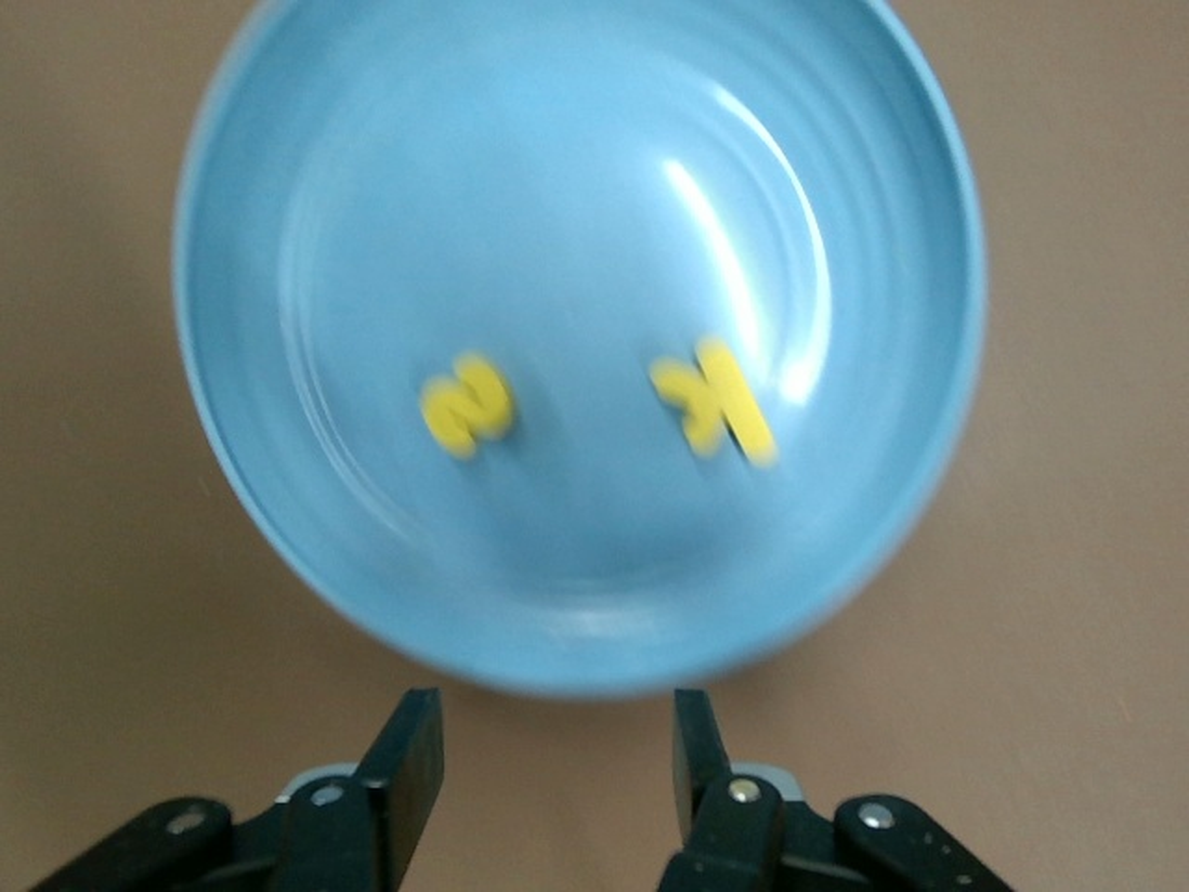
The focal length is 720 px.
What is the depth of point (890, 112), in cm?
16.8
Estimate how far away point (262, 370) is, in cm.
19.4
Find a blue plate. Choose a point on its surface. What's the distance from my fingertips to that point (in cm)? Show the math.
Where the fingertips would meet: pixel (555, 726), depth ≈ 16.4 cm
Blue plate: pixel (558, 184), depth ≈ 18.8 cm
Forward = object depth - fingertip depth = 18.8 - 16.4 = 2.4 cm
Right of the fingertips ≈ -0.1 cm
Down from the fingertips ≈ -13.3 cm
Total distance = √(forward² + right² + down²) = √(2.4² + (-0.1)² + (-13.3)²) = 13.5 cm
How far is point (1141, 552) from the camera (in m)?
0.194
